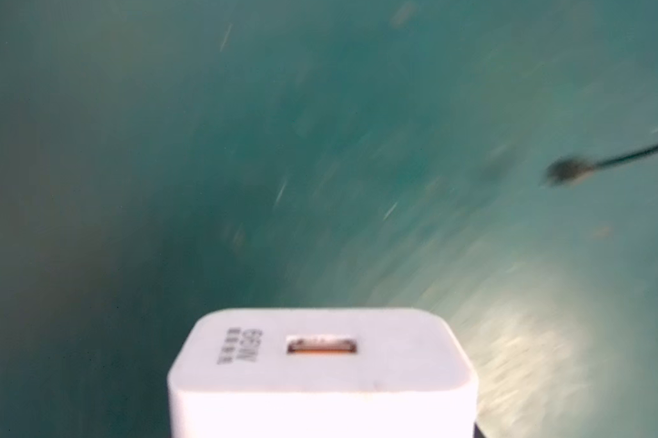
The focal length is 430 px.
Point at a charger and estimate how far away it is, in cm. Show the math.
Pixel: (320, 406)
Endpoints: (171, 415), (475, 415)
Size in pixels = 475 - 171 = 304 px
Physical size ≈ 4.5 cm
Distance from the camera = focal length × physical size / size in pixels = 430 × 4.5 / 304 = 6.4 cm
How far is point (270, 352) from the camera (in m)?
0.07
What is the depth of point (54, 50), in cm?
20.2
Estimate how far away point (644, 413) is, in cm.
19.3
